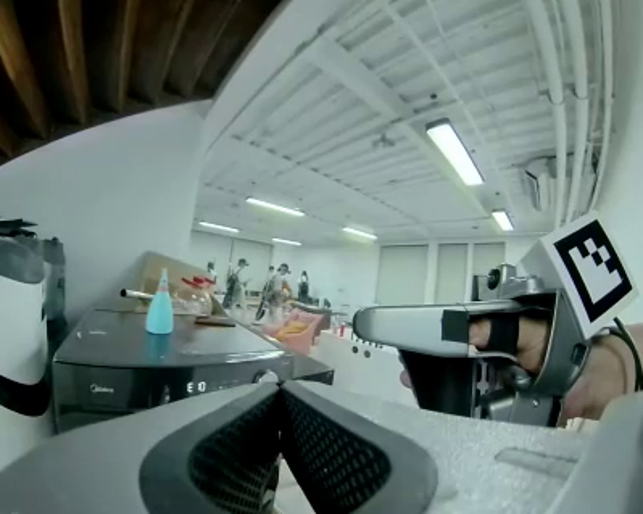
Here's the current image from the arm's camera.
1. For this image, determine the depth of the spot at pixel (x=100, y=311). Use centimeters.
approx. 66.8 cm
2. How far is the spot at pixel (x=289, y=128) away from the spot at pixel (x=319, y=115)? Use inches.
approx. 16.5 in
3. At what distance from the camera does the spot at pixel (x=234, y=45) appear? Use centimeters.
approx. 129.2 cm
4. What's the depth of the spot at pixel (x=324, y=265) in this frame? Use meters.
approx. 5.822 m
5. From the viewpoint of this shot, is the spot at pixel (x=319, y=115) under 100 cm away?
nope
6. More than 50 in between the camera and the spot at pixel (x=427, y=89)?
yep
